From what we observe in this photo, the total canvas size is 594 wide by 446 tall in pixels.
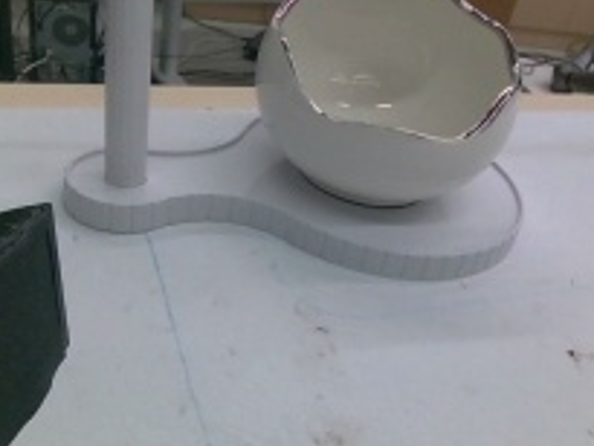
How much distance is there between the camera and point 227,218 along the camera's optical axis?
0.32 meters

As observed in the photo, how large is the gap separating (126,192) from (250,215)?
2.43 inches

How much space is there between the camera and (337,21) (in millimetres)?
344

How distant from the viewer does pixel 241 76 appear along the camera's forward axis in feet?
7.28

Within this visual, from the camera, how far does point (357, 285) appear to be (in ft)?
0.97

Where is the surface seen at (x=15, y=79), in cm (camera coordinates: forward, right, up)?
(152.8, -69.3, 35.5)

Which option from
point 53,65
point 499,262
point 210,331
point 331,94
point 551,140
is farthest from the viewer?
point 53,65

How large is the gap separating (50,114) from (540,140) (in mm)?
354

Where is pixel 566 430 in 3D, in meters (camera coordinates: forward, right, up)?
(0.245, 0.104, -0.080)

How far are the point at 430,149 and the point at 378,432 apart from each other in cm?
12.4

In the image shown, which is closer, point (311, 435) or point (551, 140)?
point (311, 435)

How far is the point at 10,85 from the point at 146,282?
0.25m

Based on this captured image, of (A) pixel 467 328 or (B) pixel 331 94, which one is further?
(B) pixel 331 94

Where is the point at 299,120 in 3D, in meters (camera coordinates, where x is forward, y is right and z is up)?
(0.289, 0.001, 0.048)

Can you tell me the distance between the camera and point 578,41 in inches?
127.32

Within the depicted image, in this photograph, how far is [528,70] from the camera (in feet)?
8.94

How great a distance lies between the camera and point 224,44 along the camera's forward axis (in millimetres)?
2445

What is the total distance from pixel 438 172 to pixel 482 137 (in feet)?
0.08

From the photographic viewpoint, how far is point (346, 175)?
297 mm

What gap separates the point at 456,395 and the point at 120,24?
206 mm

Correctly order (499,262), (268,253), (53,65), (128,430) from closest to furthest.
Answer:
1. (128,430)
2. (268,253)
3. (499,262)
4. (53,65)

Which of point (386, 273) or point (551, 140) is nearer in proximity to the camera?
point (386, 273)

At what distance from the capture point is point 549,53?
3.18m
